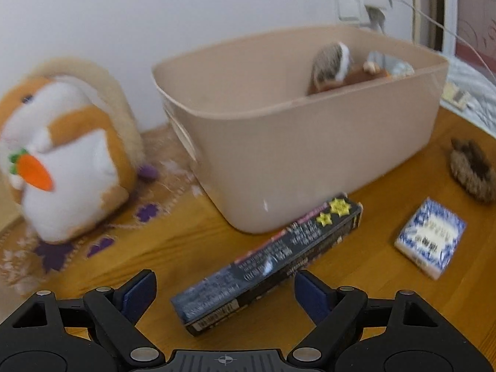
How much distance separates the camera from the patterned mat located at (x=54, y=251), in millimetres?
265

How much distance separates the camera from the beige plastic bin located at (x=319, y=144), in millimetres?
170

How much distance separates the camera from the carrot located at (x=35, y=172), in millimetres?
195

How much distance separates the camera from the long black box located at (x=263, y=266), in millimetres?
185

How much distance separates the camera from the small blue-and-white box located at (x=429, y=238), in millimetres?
175

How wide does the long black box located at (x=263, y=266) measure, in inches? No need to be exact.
1

